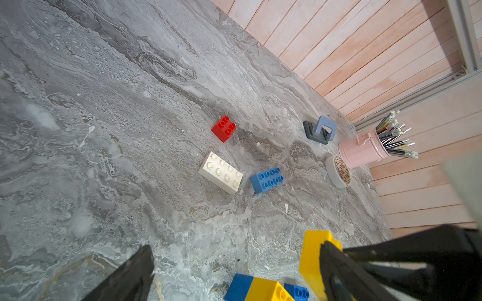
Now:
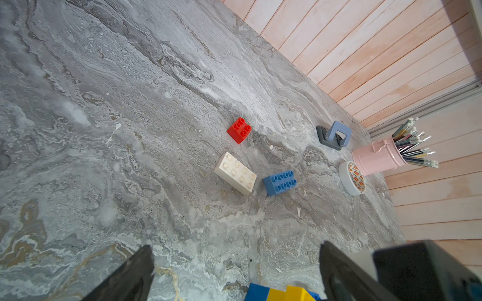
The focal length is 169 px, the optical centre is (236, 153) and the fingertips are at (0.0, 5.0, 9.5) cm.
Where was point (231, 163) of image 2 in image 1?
[215, 163]
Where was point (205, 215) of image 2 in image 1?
[190, 218]
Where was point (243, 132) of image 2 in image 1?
[227, 130]
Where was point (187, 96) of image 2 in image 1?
[168, 94]
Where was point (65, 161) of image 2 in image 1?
[30, 170]
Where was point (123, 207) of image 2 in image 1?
[99, 215]
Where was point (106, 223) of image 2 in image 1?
[80, 233]
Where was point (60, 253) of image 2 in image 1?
[27, 270]
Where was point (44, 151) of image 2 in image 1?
[4, 160]
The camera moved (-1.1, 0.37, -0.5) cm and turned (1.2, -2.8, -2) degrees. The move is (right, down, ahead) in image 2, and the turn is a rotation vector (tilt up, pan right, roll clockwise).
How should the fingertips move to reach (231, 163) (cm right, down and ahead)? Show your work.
In image 1: (215, 163)
Lens distortion: small
With the camera's turn undone = (215, 163) rotated by (-1.2, 2.8, 2) degrees = (223, 166)
Parallax in x = 223 - 231 = -8 px, too small to triangulate
Depth: about 25.9 cm
Right of the camera = (x - centre x) * depth / focal length = (231 - 236) * 25.9 / 169 = -0.8 cm
Down from the camera = (y - centre y) * depth / focal length = (163 - 153) * 25.9 / 169 = 1.5 cm
From the fingertips = (right, down, depth) - fingertips = (-0.8, 1.5, 25.9) - (0.0, 5.0, 9.5) = (-0.8, -3.5, 16.4) cm
Between the fingers? no
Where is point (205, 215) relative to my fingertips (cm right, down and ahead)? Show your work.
In image 1: (190, 218)
Lens distortion: small
With the camera's turn undone = (190, 218) rotated by (-1.2, 2.8, 2) degrees = (196, 220)
Parallax in x = 196 - 205 = -9 px, too small to triangulate
Depth: about 22.6 cm
Right of the camera: about -4.2 cm
Down from the camera: about 7.7 cm
From the fingertips = (right, down, depth) - fingertips = (-4.2, 7.7, 22.6) - (0.0, 5.0, 9.5) = (-4.2, 2.7, 13.1) cm
Between the fingers? no
